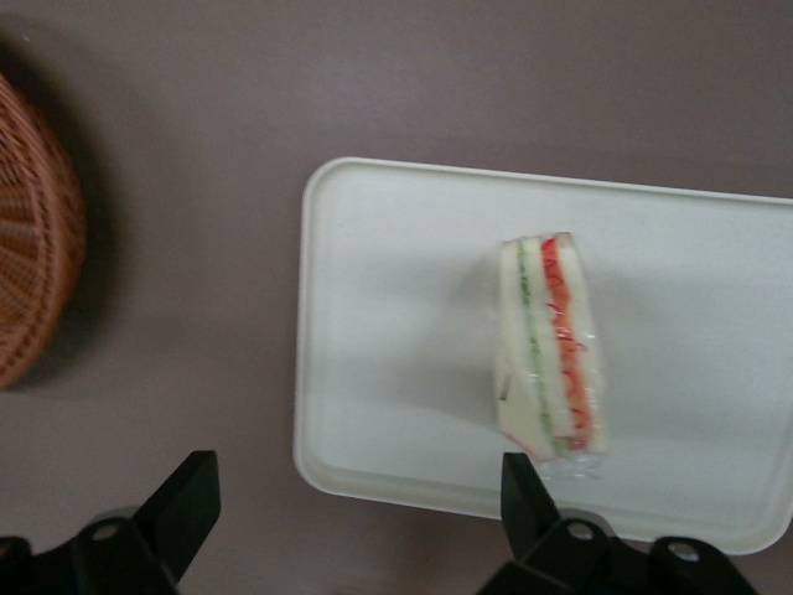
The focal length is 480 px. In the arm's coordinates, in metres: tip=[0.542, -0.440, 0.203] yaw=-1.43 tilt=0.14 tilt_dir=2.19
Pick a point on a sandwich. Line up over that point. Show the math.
Sandwich: pixel (556, 348)
Spot straight below the gripper: (414, 314)
Gap right in the picture ≈ 0.085 m
Gap up in the picture ≈ 0.003 m
Picture right, in the arm's axes = (cos(yaw), sin(yaw)) = (cos(-1.43), sin(-1.43)) = (0.140, -0.990)
Picture up, in the arm's axes = (-sin(yaw), cos(yaw)) = (0.990, 0.140)
Move = gap right · picture right + gap up · picture up = 0.085 · (0.140, -0.990) + 0.003 · (0.990, 0.140) = (0.015, -0.084) m
Target = tip + move = (0.542, -0.440) + (0.015, -0.084) = (0.557, -0.524) m
Length of the move = √(0.015² + (-0.084)²) = 0.085 m
Lined up before moving (within 0.02 m)? 0.085 ≥ 0.02, so no
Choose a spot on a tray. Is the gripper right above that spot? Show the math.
Tray: pixel (397, 322)
Spot straight below the gripper: (414, 314)
Gap right in the picture ≈ -0.013 m
Gap up in the picture ≈ -0.007 m
Picture right, in the arm's axes = (cos(yaw), sin(yaw)) = (cos(-1.43), sin(-1.43)) = (0.140, -0.990)
Picture up, in the arm's axes = (-sin(yaw), cos(yaw)) = (0.990, 0.140)
Move = gap right · picture right + gap up · picture up = -0.013 · (0.140, -0.990) + (-0.007) · (0.990, 0.140) = (-0.009, 0.012) m
Target = tip + move = (0.542, -0.440) + (-0.009, 0.012) = (0.533, -0.428) m
Length of the move = √((-0.009)² + 0.012²) = 0.015 m
Lined up (within 0.02 m)? 0.015 < 0.02, so yes
